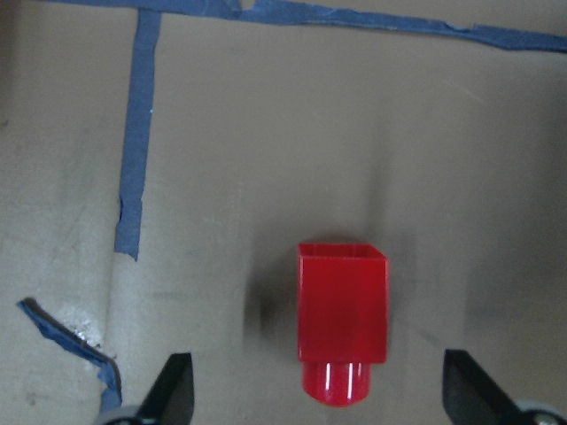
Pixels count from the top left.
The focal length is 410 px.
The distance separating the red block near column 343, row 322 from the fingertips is 2.9 cm.
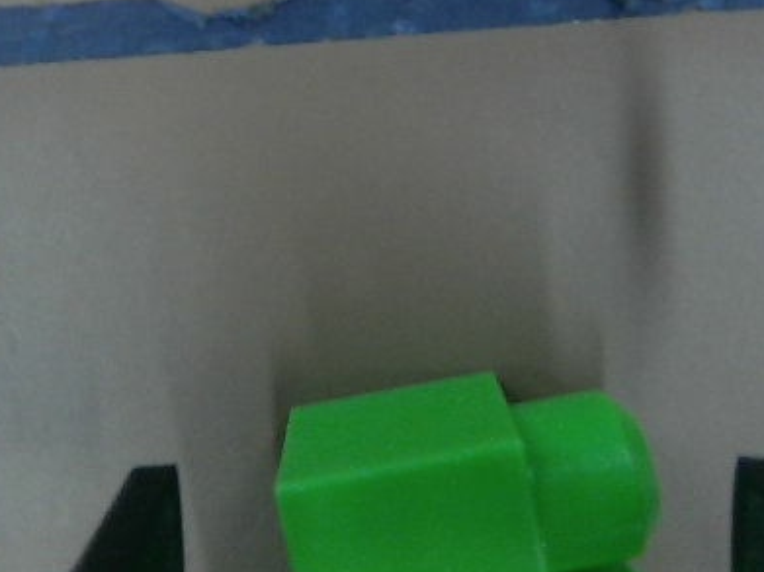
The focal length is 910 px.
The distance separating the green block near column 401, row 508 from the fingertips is 2.8 cm.
